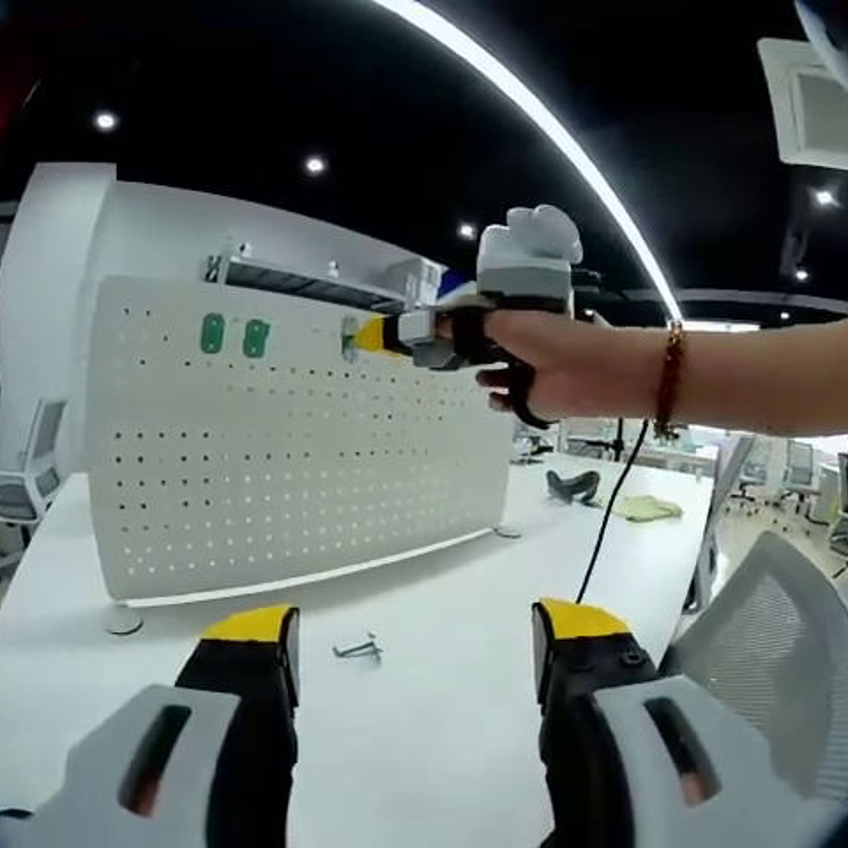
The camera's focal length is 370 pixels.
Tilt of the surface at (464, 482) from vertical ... 0°
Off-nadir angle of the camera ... 86°
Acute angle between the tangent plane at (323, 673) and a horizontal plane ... 0°
